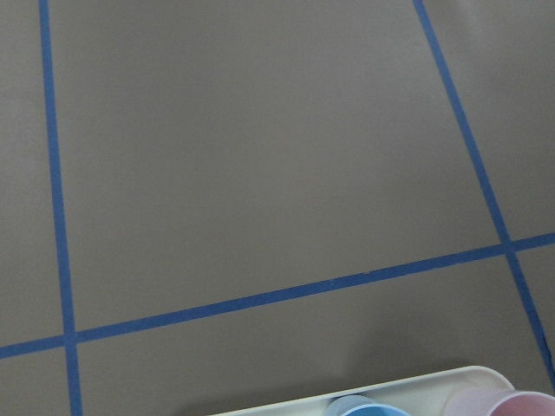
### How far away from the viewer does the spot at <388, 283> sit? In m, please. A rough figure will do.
about 0.36 meters

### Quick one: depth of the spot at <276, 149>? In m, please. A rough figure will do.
about 0.39 meters

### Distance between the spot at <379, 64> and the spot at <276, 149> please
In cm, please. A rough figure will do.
about 14 centimeters

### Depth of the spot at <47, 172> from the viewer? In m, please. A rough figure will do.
about 0.39 meters

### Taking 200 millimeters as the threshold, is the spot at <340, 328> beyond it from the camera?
yes

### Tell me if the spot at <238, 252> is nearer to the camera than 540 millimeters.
yes

